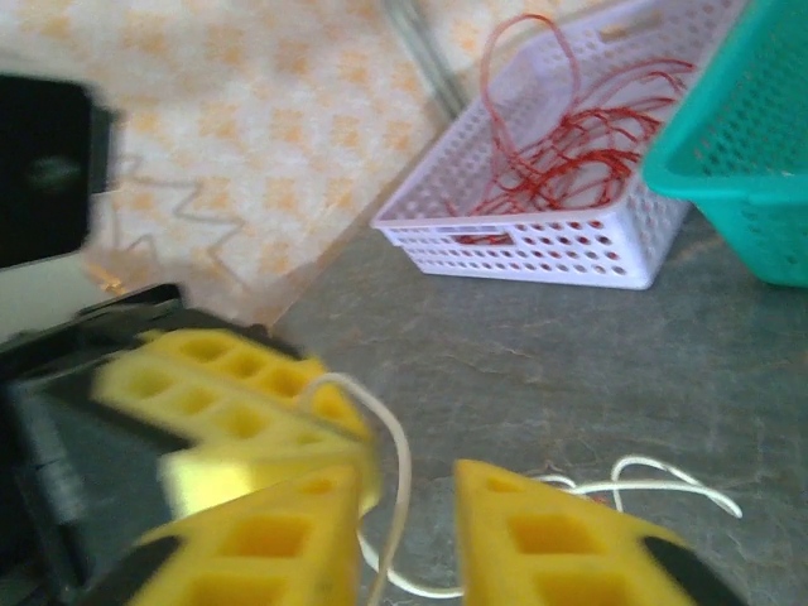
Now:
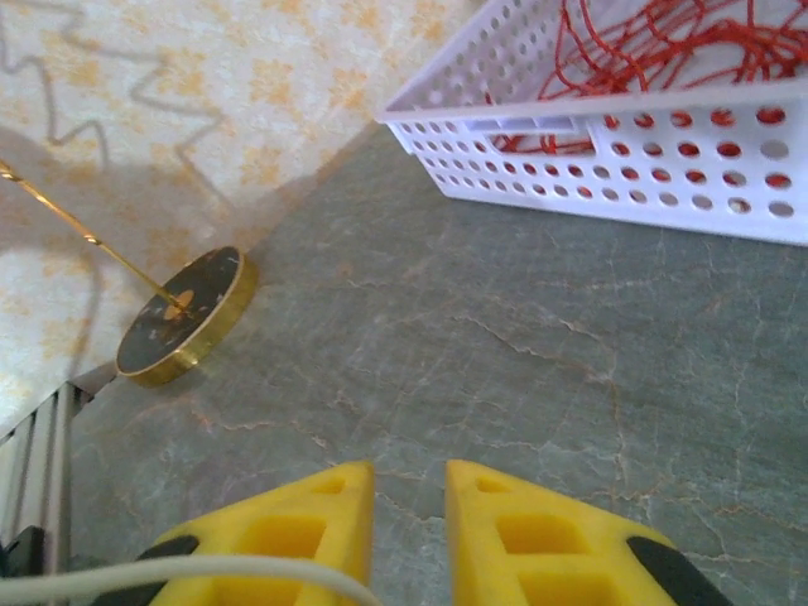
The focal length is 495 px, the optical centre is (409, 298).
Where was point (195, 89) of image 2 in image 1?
[222, 204]
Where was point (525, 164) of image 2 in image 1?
[475, 251]
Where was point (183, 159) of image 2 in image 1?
[214, 258]
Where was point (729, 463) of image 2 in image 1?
[599, 414]
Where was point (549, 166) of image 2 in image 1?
[490, 251]
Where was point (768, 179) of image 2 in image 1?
[607, 255]
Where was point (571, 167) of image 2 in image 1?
[503, 251]
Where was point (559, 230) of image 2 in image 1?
[504, 291]
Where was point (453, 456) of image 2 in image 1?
[447, 441]
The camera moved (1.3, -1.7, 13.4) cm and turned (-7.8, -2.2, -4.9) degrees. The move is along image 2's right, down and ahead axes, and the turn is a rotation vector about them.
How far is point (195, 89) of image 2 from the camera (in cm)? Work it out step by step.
In image 1: (222, 204)
Lens distortion: small
Without the rotation = (222, 204) rotated by (7.8, 2.2, 4.9) degrees = (249, 118)
Shift in x = 249 − 195 = 54 px
Pixels from centre = 249 − 409 = -160 px
Depth = (focal length × move right − pixels from centre × move ahead) / shift = (495 × 1.3 − (-160) × 13.4) / 54 = (643.5 − (-2144)) / 54 = 2787.5 / 54 = 51.6 cm
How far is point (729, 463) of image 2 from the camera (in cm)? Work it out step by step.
In image 1: (599, 414)
Lens distortion: small
Without the rotation = (599, 414) rotated by (7.8, 2.2, 4.9) degrees = (608, 362)
Shift in x = 608 − 729 = -121 px
Pixels from centre = 608 − 409 = 199 px
Depth = (focal length × move right − pixels from centre × move ahead) / shift = (495 × 1.3 − 199 × 13.4) / (-121) = (643.5 − 2666.6) / (-121) = -2023.1 / (-121) = 16.7 cm
